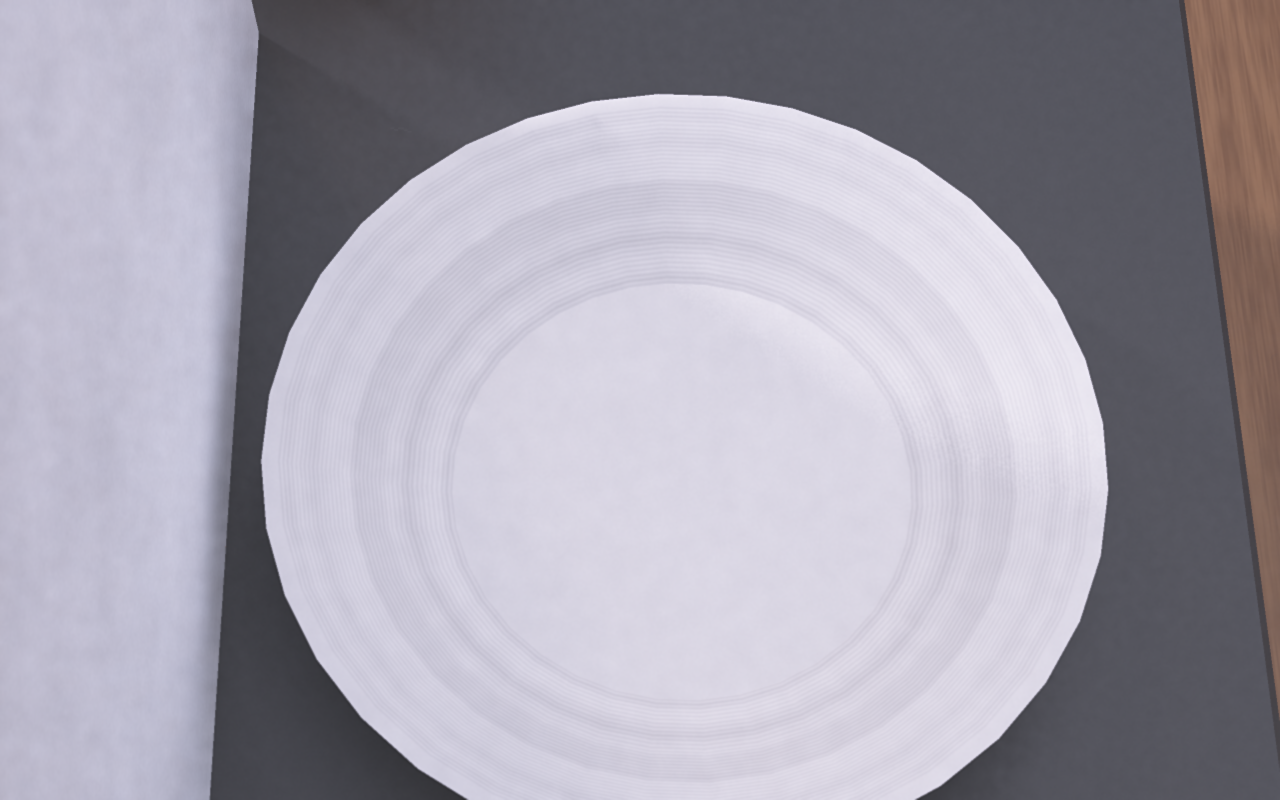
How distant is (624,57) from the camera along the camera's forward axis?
1.587ft

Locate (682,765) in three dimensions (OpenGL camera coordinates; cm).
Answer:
(0.8, -6.8, -39.5)

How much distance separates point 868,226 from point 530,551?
3.92 inches

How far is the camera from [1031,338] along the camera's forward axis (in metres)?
0.430

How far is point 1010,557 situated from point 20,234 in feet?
0.702

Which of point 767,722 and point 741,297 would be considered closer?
point 767,722

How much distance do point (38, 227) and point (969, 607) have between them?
0.204m

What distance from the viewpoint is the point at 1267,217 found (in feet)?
3.921

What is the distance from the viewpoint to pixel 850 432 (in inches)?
17.20

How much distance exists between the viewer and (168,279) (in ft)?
1.215

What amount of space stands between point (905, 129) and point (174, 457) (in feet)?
0.620

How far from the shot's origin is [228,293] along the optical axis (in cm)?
43.5

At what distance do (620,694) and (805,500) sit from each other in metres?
0.056

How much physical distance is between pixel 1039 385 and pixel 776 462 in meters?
0.055

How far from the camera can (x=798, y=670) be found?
413mm

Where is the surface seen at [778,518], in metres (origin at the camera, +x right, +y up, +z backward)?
(0.028, -0.024, -0.428)

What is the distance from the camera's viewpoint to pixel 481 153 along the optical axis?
1.458 feet

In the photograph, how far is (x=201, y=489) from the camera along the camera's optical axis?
1.312ft

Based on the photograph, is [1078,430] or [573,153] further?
[573,153]

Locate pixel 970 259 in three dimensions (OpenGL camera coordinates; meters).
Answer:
(0.068, 0.029, -0.439)
